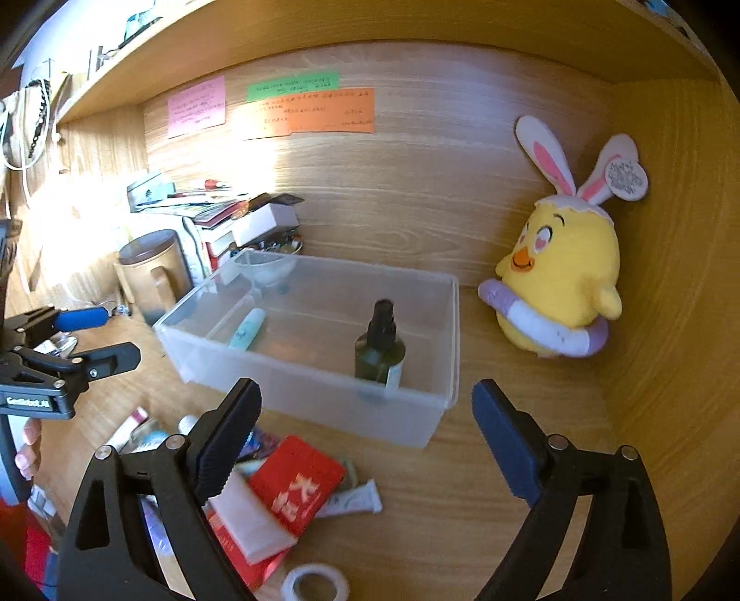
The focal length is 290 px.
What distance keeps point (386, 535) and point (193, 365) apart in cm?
22.0

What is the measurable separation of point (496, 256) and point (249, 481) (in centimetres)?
39.2

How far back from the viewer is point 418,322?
322 millimetres

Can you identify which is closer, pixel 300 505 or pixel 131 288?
pixel 300 505

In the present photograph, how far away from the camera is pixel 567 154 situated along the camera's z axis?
0.258 m

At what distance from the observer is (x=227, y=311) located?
0.314 meters

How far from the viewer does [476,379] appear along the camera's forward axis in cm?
26.9

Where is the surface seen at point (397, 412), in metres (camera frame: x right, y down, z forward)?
(0.022, 0.071, 0.184)

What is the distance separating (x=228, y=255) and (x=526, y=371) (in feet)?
1.384

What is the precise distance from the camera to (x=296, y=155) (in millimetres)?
360

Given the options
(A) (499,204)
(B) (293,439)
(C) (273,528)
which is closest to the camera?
(C) (273,528)

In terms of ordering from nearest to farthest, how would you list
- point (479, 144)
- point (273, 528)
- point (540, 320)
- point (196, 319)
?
point (273, 528) → point (540, 320) → point (196, 319) → point (479, 144)

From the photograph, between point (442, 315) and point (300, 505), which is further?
point (442, 315)

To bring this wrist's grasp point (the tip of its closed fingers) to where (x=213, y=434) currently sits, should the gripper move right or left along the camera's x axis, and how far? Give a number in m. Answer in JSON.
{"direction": "left", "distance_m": 0.046}

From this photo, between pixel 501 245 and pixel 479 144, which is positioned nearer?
pixel 479 144

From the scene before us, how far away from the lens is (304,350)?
301 mm

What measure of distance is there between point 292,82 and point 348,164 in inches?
5.90

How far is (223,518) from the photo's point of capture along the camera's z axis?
0.126m

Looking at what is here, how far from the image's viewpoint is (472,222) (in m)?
0.355

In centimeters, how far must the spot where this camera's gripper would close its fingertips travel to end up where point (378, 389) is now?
4.6

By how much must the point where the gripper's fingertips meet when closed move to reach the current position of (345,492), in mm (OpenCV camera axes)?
(-15, 93, 40)

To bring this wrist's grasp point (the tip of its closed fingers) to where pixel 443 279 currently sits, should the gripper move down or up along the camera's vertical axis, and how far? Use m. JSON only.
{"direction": "up", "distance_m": 0.065}

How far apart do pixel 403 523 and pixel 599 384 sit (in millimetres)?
268

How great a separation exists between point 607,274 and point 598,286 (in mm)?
22

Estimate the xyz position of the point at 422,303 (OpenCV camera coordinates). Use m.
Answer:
(0.062, -0.004, 0.307)

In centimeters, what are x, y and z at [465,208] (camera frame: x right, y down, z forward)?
(13.3, -13.2, 34.8)

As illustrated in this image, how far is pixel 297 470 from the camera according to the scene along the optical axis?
6.69 inches
